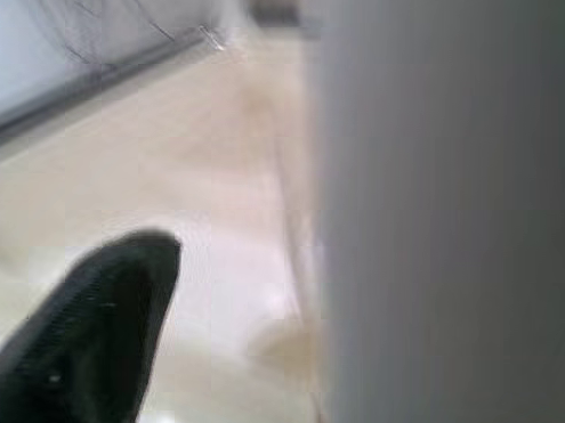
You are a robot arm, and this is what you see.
Prompt: The point at <486, 178> vs the point at <134, 276>: is the first one nearer the camera? (Y/N)
Response: Y

Prompt: Can you measure the point at <94, 325> to the point at <486, 178>? Reply in plain English.
Response: The distance of the point at <94, 325> from the point at <486, 178> is about 59 millimetres.

Prompt: Quick one: the point at <77, 341> or the point at <465, 209>, which is farther out from the camera? Reply in plain English.
Response: As for the point at <465, 209> and the point at <77, 341>, the farther away is the point at <77, 341>.

Prompt: depth from camera for the point at <94, 325>
Reply in plain English.
Response: From the viewpoint of this photo, the point at <94, 325> is 70 millimetres away.

